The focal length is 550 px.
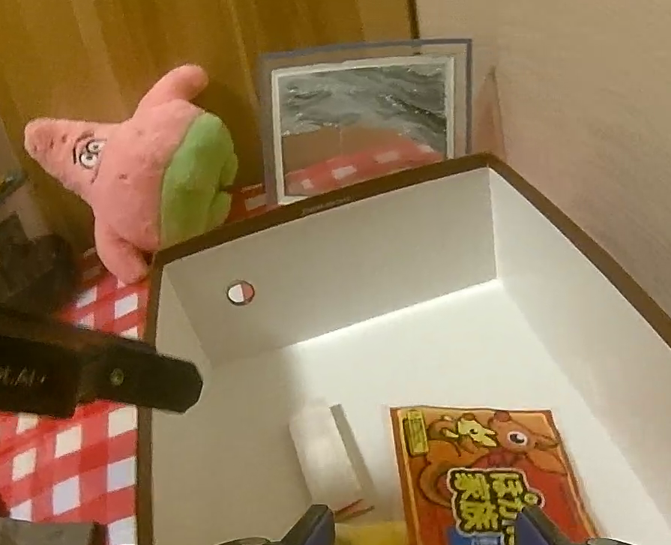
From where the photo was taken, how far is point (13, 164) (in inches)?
23.61

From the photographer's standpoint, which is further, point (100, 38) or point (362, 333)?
point (100, 38)

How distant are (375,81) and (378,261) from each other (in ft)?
0.635

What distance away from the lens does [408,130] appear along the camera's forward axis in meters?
0.503

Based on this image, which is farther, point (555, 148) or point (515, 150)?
point (515, 150)

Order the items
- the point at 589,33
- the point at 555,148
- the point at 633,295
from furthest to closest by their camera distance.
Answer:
the point at 555,148, the point at 589,33, the point at 633,295

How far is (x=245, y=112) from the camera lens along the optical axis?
2.140 ft

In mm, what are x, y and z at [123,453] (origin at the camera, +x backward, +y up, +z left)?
(-389, -129, 166)

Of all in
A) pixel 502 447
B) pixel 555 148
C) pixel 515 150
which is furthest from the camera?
pixel 515 150

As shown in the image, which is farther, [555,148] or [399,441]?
[555,148]

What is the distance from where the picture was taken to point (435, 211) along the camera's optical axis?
0.397 metres

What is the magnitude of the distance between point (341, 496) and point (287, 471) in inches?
2.00

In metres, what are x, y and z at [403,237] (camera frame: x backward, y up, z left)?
(-0.404, 0.026, -0.049)

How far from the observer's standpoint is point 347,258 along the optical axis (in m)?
0.404

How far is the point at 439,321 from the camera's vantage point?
41.9 cm

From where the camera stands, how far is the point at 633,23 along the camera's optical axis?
26.9cm

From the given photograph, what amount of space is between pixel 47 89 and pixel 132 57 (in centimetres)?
10.6

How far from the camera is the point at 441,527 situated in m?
0.240

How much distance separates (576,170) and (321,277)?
0.678 feet

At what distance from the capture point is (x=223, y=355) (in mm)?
426

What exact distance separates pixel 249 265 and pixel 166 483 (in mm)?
185

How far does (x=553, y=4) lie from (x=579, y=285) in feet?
0.689

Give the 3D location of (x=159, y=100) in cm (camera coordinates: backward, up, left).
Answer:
(-57.2, 19.2, 19.4)
